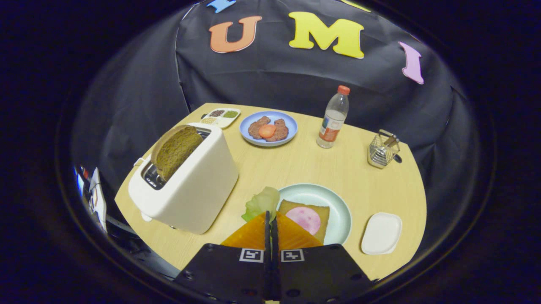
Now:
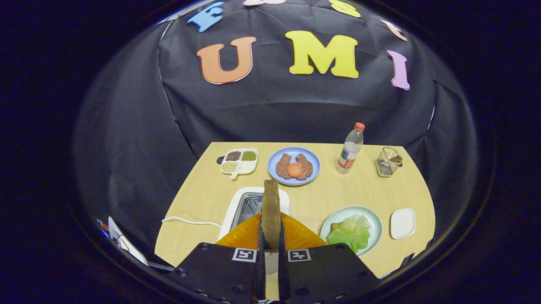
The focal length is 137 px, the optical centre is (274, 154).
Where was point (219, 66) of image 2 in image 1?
[225, 39]
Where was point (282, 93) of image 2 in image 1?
[279, 64]
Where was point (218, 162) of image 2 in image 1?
[201, 117]
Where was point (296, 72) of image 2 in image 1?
[295, 46]
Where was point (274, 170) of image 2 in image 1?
[246, 128]
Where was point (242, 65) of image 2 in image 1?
[245, 38]
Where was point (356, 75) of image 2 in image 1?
[360, 56]
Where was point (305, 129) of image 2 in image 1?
[299, 102]
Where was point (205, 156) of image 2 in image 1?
[194, 113]
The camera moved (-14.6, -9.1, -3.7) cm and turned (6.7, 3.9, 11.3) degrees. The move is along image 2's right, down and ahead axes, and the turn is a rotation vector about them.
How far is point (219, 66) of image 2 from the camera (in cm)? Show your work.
Same point in image 1: (225, 39)
Lens distortion: too large to triangulate
Depth by eye ≈ 49.5 cm
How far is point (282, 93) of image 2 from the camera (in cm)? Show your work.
Same point in image 1: (279, 64)
Lens distortion: too large to triangulate
Depth by eye ≈ 61.4 cm
